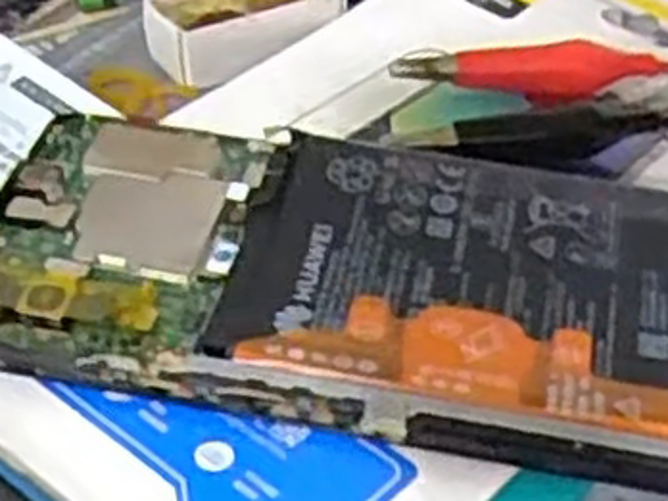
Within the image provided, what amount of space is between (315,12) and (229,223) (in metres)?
0.089

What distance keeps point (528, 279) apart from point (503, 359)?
0.071 ft

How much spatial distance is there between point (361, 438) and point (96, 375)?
4.8 centimetres

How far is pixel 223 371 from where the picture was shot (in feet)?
0.742

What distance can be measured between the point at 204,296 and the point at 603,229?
7.8 centimetres

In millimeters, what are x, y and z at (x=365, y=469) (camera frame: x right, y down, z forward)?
(5, 37, 220)

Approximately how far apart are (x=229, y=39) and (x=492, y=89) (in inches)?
2.59

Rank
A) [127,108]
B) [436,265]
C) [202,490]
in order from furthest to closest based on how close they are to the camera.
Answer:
[127,108], [436,265], [202,490]

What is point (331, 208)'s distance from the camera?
0.832 ft

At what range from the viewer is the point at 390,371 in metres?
0.225

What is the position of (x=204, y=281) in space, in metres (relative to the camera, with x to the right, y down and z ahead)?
(-0.024, 0.006, 0.245)

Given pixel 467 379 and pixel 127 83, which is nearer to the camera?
pixel 467 379

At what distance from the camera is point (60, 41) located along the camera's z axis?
1.107 feet

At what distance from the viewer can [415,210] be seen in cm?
25.3

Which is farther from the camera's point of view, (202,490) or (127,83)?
(127,83)

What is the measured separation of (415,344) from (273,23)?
122mm

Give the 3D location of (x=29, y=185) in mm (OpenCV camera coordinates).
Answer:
(-62, -13, 265)

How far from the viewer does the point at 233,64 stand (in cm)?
32.0

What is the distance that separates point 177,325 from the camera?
0.772 feet

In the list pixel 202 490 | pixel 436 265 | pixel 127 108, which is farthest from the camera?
pixel 127 108

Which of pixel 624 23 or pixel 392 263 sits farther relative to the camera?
pixel 624 23

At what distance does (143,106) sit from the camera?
313 millimetres

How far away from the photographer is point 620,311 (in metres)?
0.235
